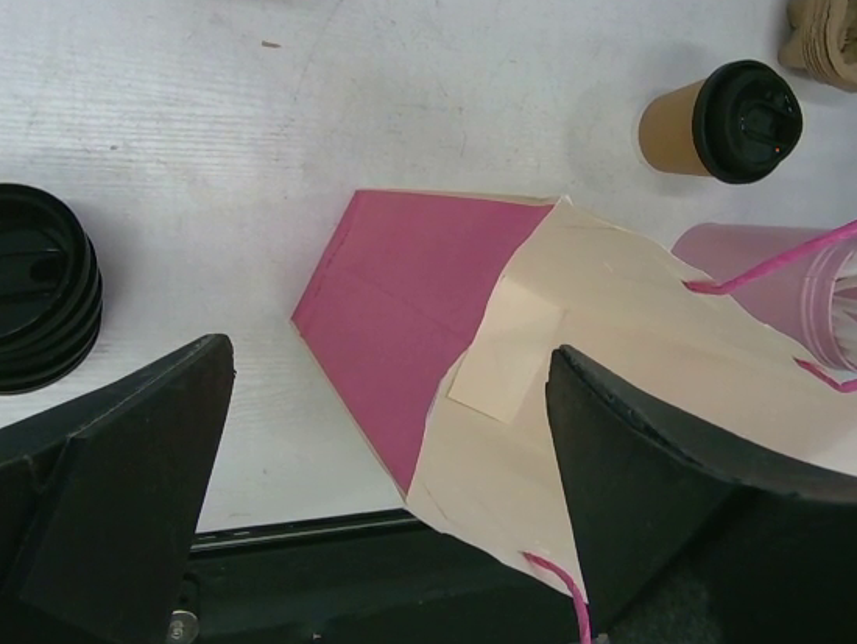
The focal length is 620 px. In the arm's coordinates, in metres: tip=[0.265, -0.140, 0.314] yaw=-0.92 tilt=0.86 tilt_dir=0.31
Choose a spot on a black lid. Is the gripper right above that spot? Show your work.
Black lid: pixel (748, 116)
Where the gripper would land: (251, 270)
Offset right in the image ~ 0.337 m
Offset up in the image ~ 0.112 m
Image right, in the arm's axes = (cos(yaw), sin(yaw)) = (cos(-0.92), sin(-0.92)) = (0.606, -0.796)
Image up, in the arm's axes = (-sin(yaw), cos(yaw)) = (0.796, 0.606)
Move = offset right * image right + offset up * image up = 0.337 * (0.606, -0.796) + 0.112 * (0.796, 0.606) = (0.293, -0.200) m
New position = tip + move = (0.265, -0.140) + (0.293, -0.200) = (0.558, -0.340) m
Distance to move = sqrt(0.293**2 + (-0.200)**2) = 0.355 m
Lined up (within 0.02 m)? 0.355 >= 0.02, so no
